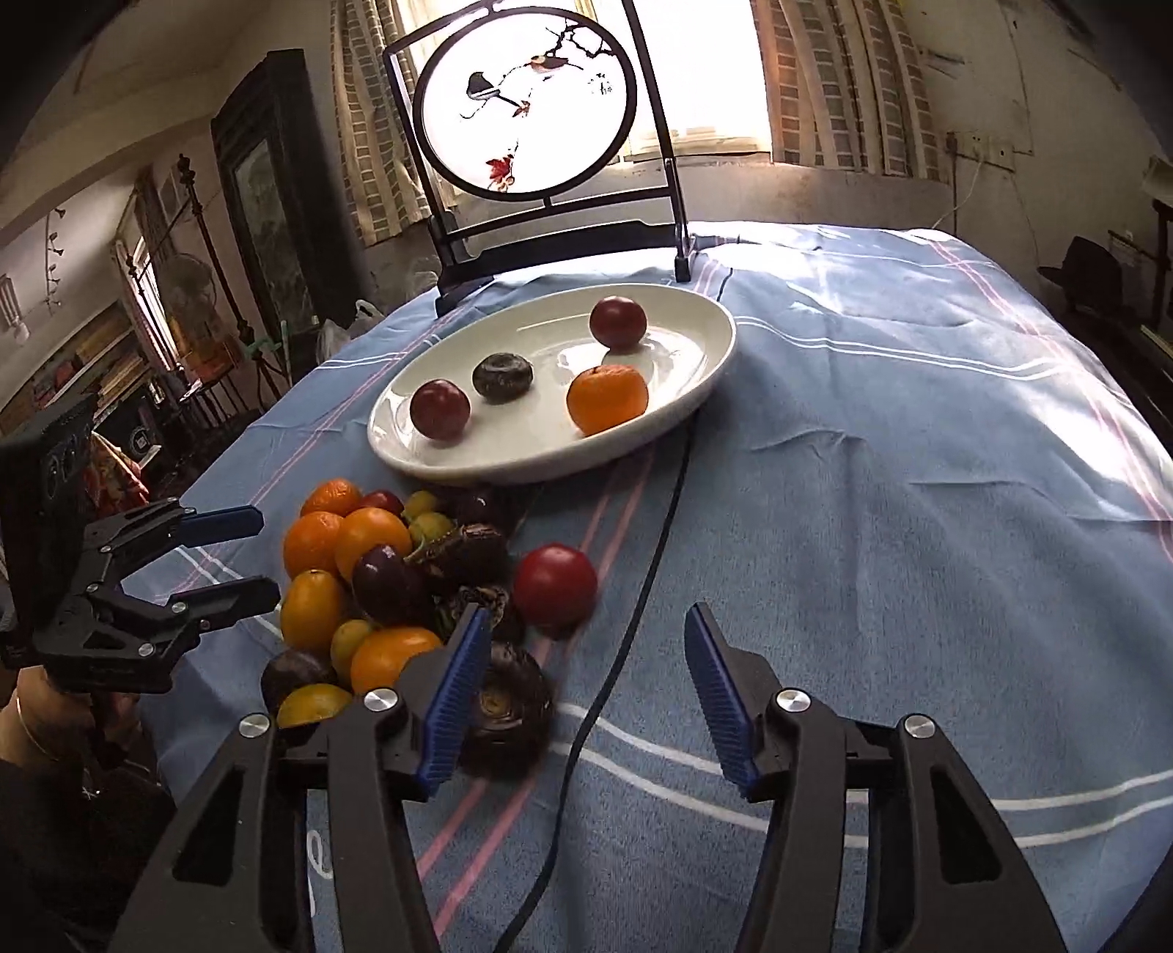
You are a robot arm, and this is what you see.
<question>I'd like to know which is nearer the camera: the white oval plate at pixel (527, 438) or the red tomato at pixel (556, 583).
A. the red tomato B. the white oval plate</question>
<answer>A. the red tomato</answer>
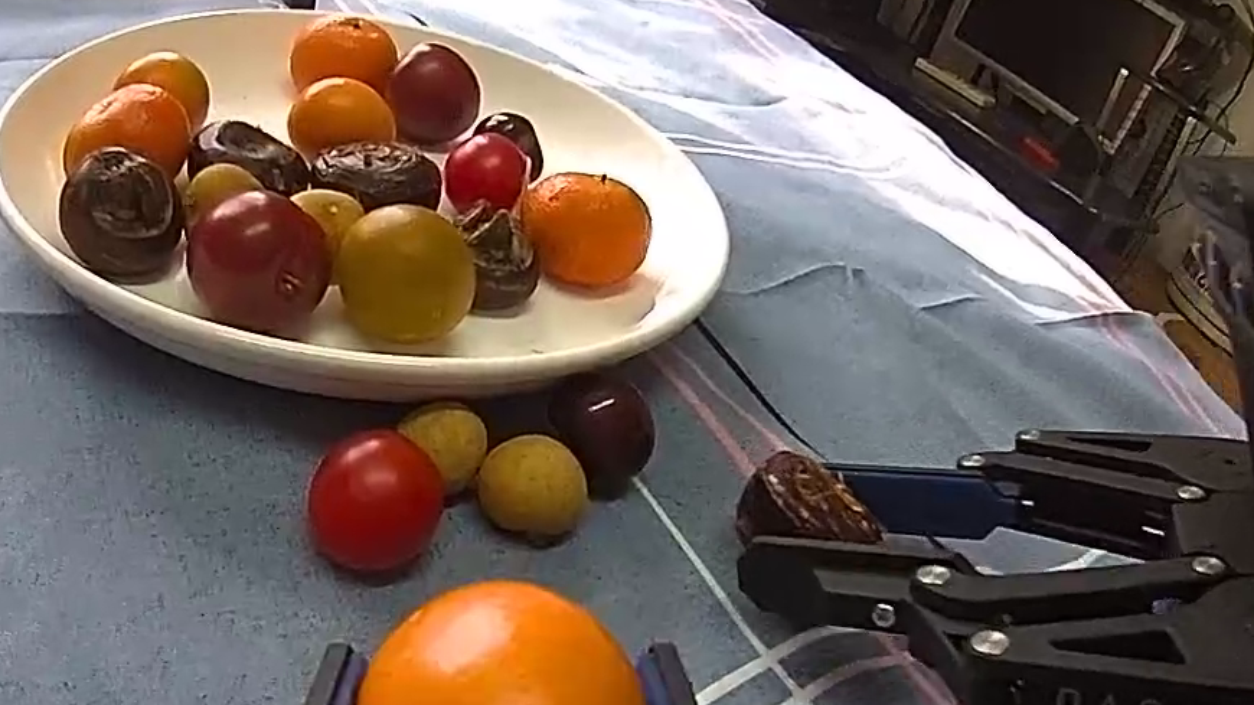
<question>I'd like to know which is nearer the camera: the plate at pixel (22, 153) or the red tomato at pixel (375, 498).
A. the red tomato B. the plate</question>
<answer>A. the red tomato</answer>
